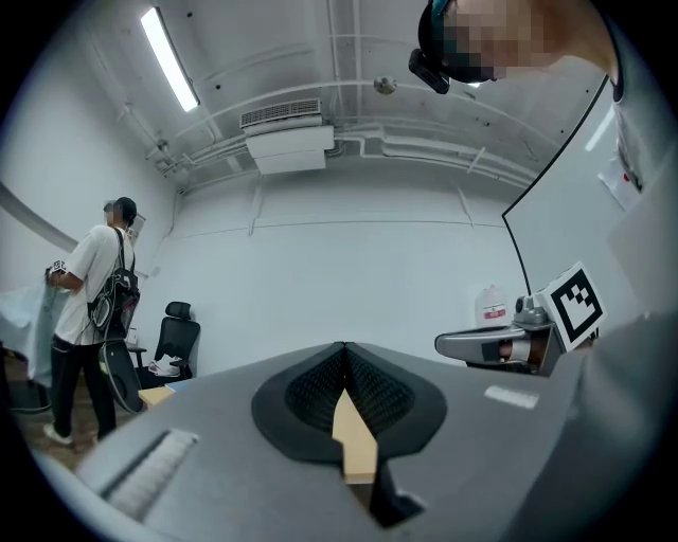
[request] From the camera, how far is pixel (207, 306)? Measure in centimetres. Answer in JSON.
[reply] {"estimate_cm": 131.8}
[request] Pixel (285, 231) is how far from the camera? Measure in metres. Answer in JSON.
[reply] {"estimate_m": 1.584}
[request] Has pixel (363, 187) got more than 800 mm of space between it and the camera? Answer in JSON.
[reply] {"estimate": true}
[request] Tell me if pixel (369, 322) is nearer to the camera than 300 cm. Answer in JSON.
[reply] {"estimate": true}
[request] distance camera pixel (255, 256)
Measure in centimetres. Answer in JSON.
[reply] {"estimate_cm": 149.0}
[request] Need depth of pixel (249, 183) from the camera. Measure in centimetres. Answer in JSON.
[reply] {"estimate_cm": 189.8}
